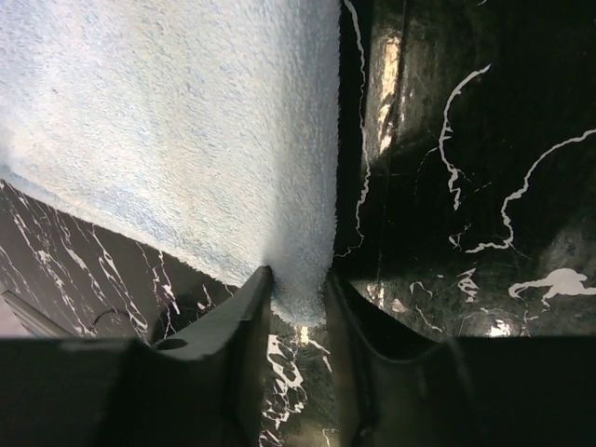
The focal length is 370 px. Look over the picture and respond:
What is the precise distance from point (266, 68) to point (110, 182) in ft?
0.392

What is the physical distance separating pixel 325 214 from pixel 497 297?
62mm

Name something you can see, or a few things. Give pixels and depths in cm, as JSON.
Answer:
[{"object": "towel", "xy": [187, 130], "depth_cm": 14.4}]

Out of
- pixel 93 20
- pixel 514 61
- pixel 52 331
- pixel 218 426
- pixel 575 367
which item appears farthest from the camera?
pixel 52 331

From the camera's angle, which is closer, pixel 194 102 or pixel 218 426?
pixel 218 426

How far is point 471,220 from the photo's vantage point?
0.108 metres

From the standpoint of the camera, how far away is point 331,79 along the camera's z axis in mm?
105

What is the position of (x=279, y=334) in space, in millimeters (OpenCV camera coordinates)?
(-12, 58, 198)

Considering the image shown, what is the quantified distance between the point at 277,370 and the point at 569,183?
18.1 cm

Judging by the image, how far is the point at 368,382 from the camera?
52 millimetres

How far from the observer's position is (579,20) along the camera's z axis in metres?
0.075

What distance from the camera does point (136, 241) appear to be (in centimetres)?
23.6

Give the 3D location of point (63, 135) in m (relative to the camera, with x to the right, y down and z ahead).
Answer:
(-0.127, -0.049, 0.193)

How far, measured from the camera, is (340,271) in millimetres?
149

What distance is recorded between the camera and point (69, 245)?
309mm

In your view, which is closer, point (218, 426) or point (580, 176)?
point (218, 426)

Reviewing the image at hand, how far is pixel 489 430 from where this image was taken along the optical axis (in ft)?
0.097

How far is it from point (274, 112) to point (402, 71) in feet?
0.135
